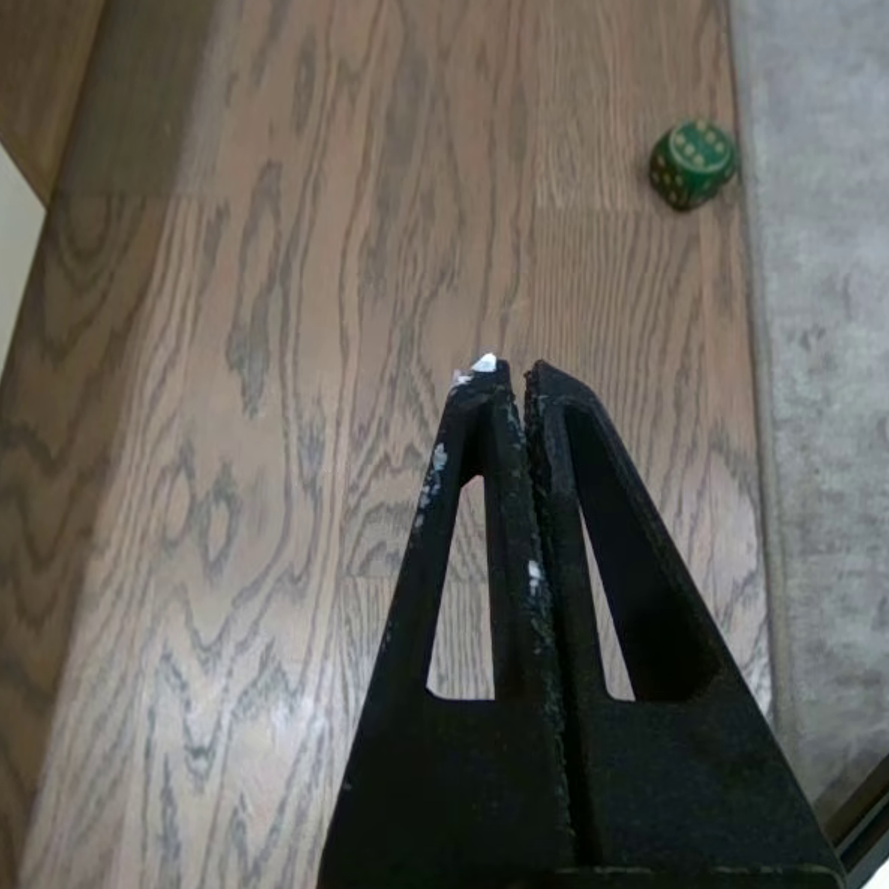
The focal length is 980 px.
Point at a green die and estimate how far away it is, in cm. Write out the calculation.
Pixel: (691, 165)
Endpoints: (663, 134), (720, 191)
Size in the image = √((720 − 663)² + (191 − 134)²) = 81 px
Actual size ≈ 6.1 cm
Depth = focal length × actual size / size in the image = 980 × 6.1 / 81 = 73.8 cm
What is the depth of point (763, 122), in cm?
79.3
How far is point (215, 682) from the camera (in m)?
0.662
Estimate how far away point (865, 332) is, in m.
0.733
